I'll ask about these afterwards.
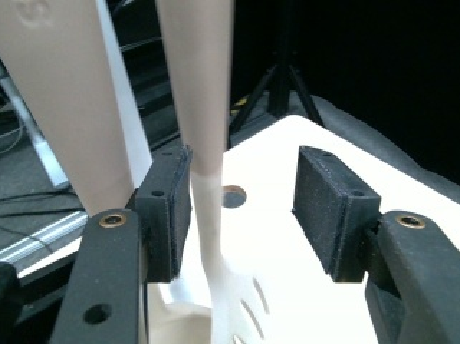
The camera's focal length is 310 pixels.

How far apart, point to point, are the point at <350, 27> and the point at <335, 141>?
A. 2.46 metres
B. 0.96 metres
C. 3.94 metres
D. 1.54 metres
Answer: B.
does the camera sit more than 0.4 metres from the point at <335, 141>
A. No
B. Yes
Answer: B.
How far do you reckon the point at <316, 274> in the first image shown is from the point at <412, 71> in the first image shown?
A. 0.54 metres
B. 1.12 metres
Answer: B.
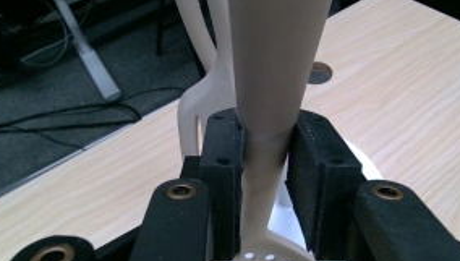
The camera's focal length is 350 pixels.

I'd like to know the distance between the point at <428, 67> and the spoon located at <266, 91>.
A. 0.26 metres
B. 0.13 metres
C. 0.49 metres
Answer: C.
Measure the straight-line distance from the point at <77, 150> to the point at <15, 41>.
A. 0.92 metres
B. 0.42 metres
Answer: A.
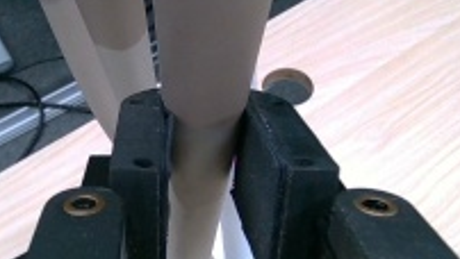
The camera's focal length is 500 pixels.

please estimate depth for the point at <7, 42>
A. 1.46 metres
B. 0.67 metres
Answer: A.
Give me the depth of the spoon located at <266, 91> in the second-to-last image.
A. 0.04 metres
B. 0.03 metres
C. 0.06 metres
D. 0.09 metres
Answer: D.
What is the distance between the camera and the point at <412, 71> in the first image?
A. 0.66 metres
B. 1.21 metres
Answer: B.
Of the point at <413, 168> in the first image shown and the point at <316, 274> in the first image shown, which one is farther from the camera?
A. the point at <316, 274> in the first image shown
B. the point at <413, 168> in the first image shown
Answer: B.
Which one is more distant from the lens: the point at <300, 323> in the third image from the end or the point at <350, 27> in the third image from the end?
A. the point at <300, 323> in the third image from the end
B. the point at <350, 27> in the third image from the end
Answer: B.
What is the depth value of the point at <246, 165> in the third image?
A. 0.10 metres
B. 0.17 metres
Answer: A.
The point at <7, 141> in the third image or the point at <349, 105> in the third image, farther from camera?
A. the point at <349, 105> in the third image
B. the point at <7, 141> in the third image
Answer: B.
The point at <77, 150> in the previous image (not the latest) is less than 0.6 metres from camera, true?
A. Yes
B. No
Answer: B.
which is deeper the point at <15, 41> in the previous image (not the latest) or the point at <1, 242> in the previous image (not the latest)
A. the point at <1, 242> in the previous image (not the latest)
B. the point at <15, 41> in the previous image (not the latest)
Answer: B.
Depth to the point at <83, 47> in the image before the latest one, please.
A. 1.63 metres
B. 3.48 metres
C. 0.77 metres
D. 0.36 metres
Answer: A.
